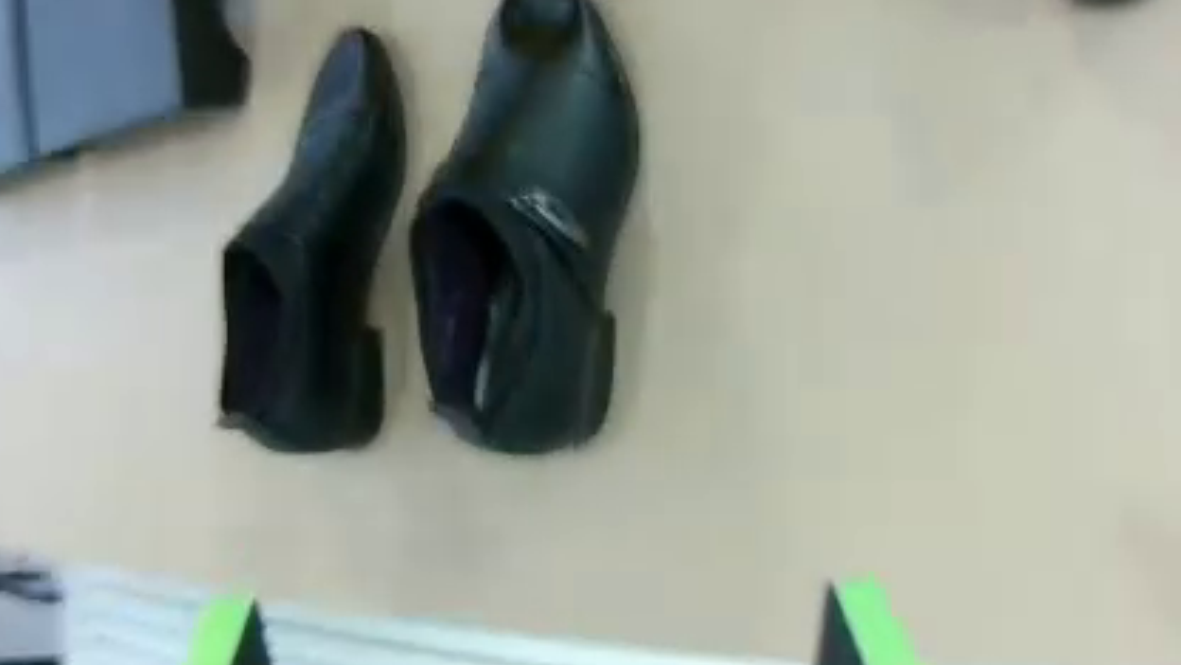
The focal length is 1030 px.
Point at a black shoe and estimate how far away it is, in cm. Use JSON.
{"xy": [518, 220], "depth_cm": 48.2}
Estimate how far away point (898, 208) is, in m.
0.462
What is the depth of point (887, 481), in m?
0.451
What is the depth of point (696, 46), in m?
0.533
